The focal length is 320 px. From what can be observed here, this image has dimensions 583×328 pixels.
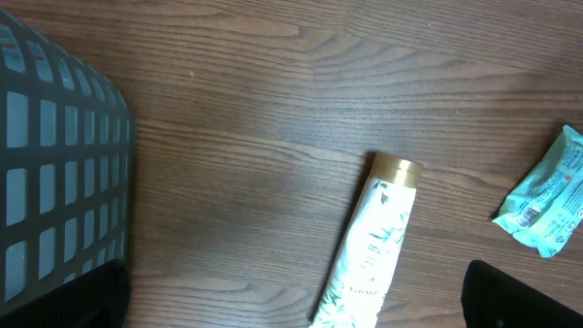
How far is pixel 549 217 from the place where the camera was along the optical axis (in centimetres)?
34.1

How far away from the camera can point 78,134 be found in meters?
0.201

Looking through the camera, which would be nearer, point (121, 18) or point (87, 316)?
point (87, 316)

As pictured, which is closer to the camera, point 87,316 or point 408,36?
point 87,316

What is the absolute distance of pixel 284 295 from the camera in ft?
1.153

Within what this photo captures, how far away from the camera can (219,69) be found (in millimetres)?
331

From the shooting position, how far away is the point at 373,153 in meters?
0.346

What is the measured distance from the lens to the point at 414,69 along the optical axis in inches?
13.47

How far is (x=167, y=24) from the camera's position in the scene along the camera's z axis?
0.325m

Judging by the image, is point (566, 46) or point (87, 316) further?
point (566, 46)

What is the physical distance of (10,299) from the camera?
0.486 feet

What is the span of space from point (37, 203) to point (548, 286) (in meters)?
0.500

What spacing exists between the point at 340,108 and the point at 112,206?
0.785ft

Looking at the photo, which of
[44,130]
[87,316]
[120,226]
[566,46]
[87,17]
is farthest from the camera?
[566,46]

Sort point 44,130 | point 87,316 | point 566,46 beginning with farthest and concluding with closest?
point 566,46
point 44,130
point 87,316

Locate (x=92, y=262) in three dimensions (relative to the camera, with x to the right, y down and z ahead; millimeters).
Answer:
(-149, 74, 233)

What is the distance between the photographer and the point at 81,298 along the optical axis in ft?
0.244

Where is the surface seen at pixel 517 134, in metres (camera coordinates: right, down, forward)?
(0.256, -0.033, 0.354)

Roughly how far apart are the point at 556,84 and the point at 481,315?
39.1 cm

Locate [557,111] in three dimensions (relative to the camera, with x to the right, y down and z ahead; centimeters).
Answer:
(30.2, -6.0, 35.4)

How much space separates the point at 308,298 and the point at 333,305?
3.1 cm

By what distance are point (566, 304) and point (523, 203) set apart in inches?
5.73

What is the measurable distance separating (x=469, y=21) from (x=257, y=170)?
282 mm
